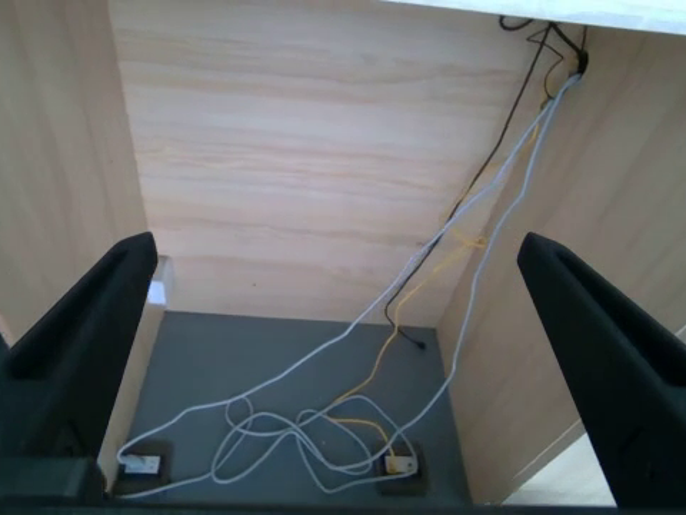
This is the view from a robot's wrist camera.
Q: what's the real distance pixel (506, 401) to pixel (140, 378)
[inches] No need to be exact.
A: 32
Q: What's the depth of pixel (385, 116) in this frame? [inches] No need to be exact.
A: 36
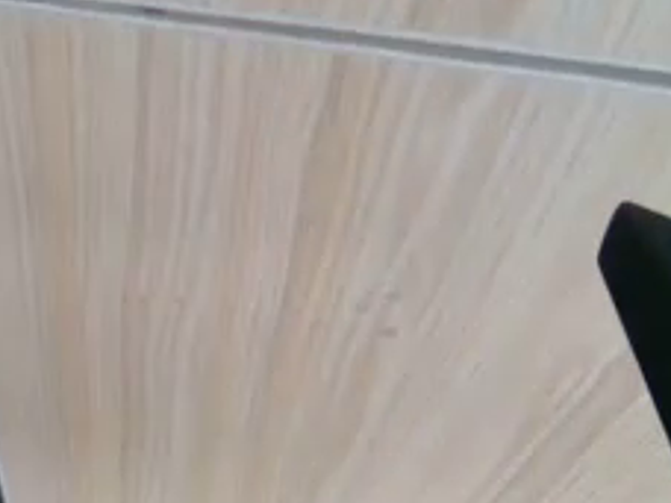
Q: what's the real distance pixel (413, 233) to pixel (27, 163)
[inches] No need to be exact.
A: 6
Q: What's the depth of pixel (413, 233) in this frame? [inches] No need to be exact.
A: 16
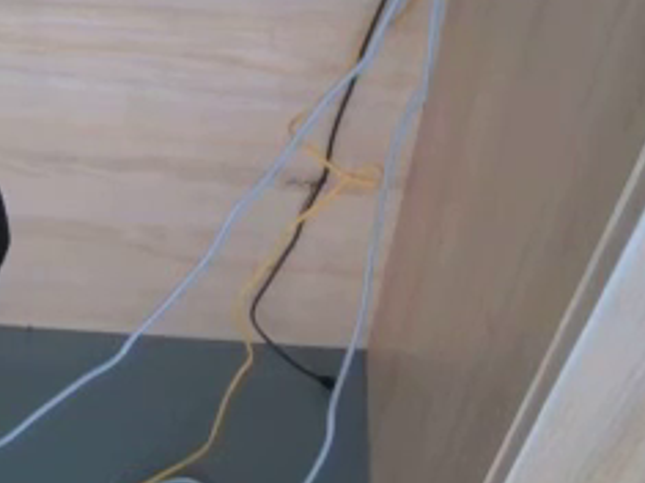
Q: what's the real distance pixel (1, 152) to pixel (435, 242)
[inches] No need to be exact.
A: 21
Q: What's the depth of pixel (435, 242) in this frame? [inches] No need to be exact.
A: 35
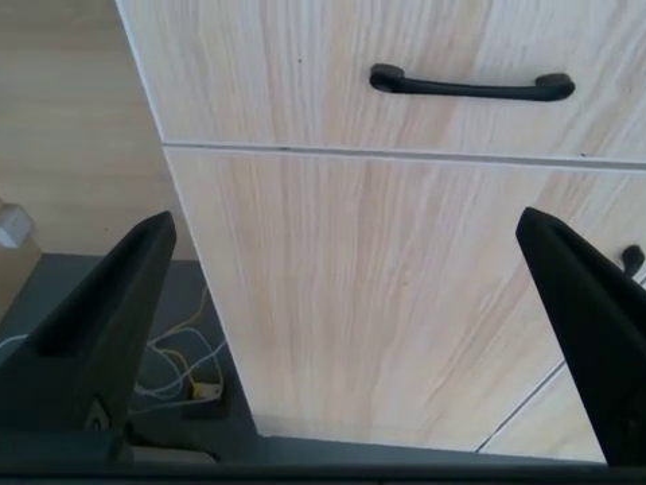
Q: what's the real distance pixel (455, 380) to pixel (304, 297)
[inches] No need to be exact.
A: 12
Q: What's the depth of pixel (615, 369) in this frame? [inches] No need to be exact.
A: 3
